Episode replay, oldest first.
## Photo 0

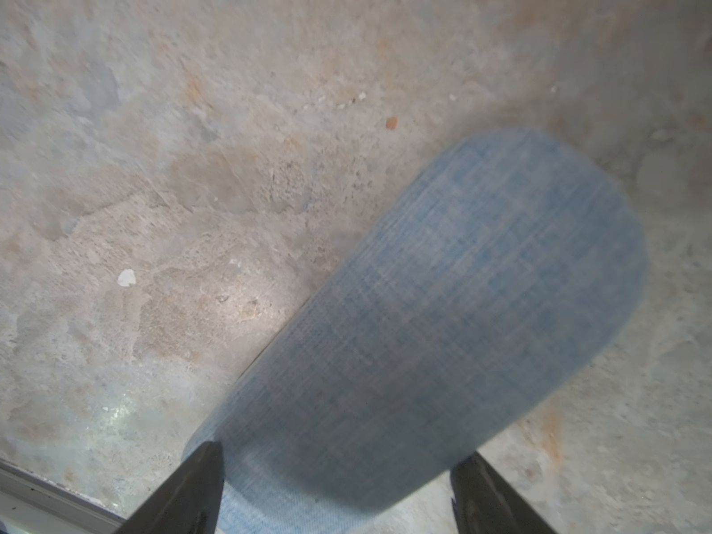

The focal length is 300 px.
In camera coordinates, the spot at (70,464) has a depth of 149 mm.
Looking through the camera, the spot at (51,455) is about 149 mm away.
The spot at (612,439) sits 120 mm from the camera.
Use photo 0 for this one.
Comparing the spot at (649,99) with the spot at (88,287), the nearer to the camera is the spot at (649,99).
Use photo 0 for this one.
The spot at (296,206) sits 114 mm from the camera.
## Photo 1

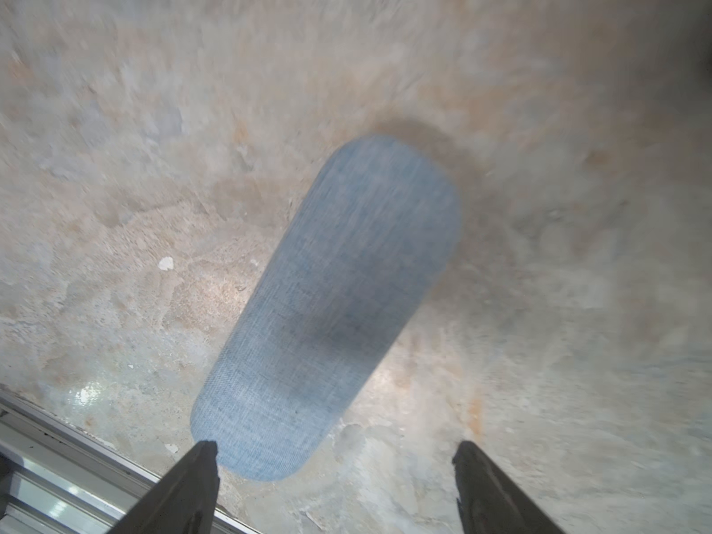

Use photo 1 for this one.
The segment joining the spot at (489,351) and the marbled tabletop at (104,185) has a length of 220 mm.
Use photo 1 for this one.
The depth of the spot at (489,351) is 155 mm.
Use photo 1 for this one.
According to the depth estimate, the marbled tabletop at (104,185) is 155 mm from the camera.
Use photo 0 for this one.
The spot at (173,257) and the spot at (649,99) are 172 mm apart.
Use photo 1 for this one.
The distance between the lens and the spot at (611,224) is 141 mm.
